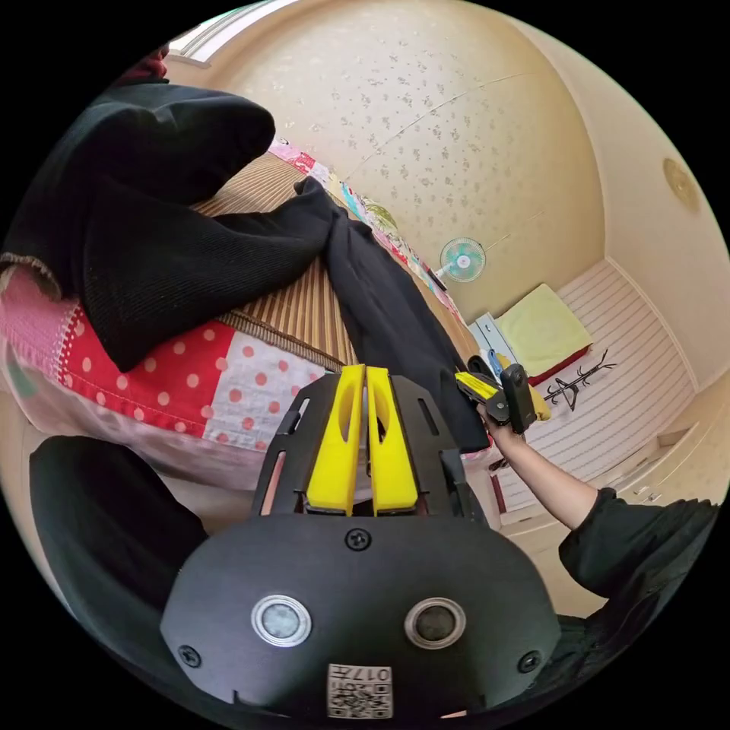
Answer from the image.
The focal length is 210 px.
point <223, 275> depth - 12.0 centimeters
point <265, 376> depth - 14.6 centimeters
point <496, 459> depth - 76.9 centimeters
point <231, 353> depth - 13.0 centimeters
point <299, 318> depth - 19.0 centimeters
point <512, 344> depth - 210.6 centimeters
